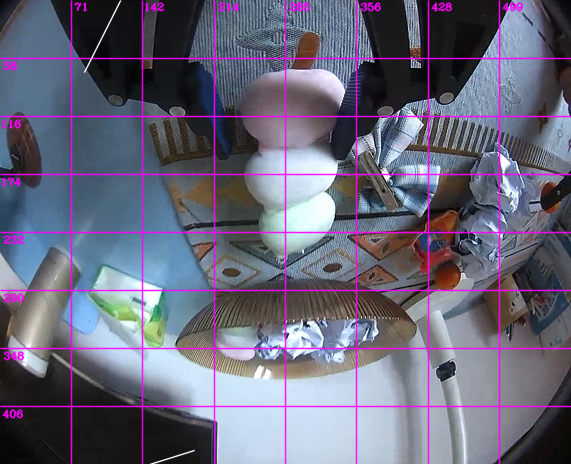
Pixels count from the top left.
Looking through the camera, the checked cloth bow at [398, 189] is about 0.142 metres away.
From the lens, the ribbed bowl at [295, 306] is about 0.139 metres away.
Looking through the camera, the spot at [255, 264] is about 0.201 metres away.
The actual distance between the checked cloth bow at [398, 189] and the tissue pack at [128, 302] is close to 0.293 metres.
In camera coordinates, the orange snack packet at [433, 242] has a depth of 0.160 metres.
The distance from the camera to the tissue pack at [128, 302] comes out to 0.193 metres.
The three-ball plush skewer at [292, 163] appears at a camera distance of 0.107 metres.
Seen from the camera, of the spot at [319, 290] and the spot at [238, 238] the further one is the spot at [238, 238].
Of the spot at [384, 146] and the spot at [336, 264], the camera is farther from the spot at [336, 264].
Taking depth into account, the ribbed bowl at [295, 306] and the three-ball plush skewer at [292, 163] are 0.093 metres apart.
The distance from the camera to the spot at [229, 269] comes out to 0.206 metres.
